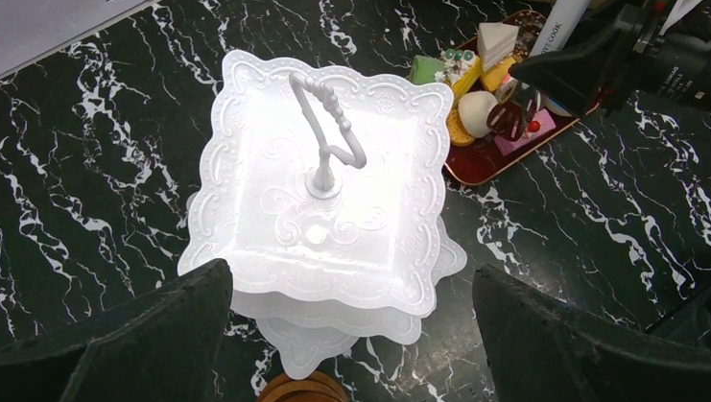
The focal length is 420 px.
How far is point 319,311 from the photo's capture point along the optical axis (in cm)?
34.7

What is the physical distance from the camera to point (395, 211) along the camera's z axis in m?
0.254

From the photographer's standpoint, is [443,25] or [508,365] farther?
[443,25]

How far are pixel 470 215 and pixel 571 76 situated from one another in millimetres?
214

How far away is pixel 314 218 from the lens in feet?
0.829

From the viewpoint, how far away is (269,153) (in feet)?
0.846

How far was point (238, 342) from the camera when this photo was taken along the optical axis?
0.473 meters

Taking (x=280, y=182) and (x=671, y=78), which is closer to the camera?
(x=280, y=182)

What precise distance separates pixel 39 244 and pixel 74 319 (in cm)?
10.1

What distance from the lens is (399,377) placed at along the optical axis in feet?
1.553

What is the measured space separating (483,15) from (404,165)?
42.9 cm

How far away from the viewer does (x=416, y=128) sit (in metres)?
0.266

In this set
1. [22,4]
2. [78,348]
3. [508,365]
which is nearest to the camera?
[78,348]

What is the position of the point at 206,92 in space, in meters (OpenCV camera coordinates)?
(-0.192, -0.140, 0.540)

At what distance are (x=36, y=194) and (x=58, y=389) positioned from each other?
1.822 ft

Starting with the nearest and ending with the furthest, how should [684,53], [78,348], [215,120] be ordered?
[78,348]
[215,120]
[684,53]

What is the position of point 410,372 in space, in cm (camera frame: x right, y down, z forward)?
(6.4, 20.0, 47.5)

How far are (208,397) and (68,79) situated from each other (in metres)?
0.436

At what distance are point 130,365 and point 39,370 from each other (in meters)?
0.024

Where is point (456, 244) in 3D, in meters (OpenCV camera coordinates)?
(0.119, 0.051, 0.487)

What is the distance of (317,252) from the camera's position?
24.8cm

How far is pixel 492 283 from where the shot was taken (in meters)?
0.124

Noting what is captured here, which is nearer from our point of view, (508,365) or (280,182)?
(508,365)
